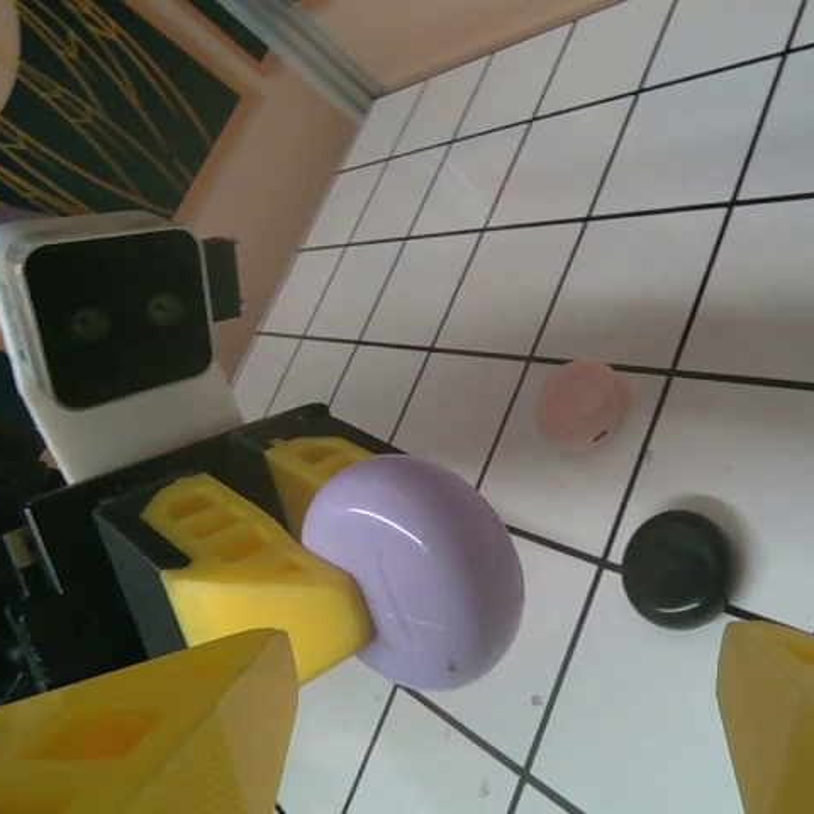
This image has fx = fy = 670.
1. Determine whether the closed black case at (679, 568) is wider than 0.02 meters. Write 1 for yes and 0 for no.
1
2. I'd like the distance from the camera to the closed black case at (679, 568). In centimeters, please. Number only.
26.9
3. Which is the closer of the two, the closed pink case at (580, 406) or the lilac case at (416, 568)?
lilac case
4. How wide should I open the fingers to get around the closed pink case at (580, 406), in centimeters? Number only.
4.6
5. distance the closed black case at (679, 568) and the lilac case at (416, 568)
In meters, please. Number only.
0.178
